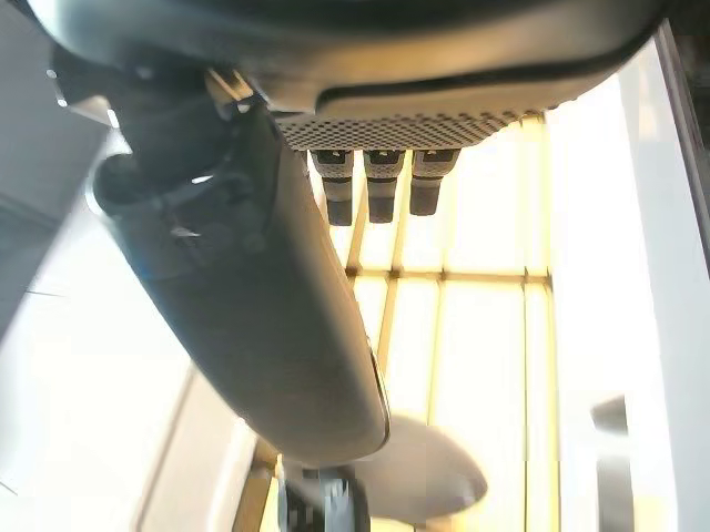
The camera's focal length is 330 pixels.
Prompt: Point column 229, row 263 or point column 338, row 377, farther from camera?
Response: point column 338, row 377

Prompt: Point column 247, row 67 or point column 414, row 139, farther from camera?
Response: point column 414, row 139

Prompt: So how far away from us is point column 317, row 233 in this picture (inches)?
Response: 2.4 in

